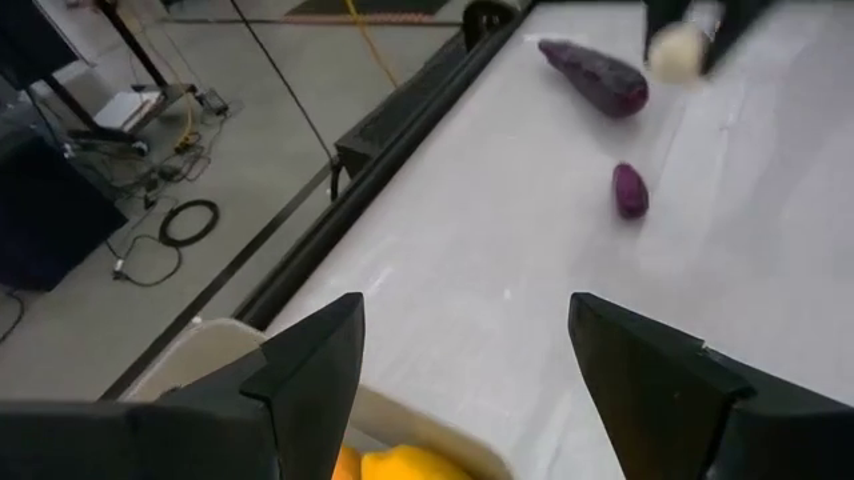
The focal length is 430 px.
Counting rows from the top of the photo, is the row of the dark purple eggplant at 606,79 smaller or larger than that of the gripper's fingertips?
The row number is smaller for the dark purple eggplant at 606,79.
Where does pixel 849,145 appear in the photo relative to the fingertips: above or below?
In the photo, pixel 849,145 is above the fingertips.
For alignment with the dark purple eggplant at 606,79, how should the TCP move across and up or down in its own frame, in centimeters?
The gripper should go 15 centimeters right and 6 centimeters up.
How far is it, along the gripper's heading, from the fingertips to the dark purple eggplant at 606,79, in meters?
About 0.32 meters, forward only.
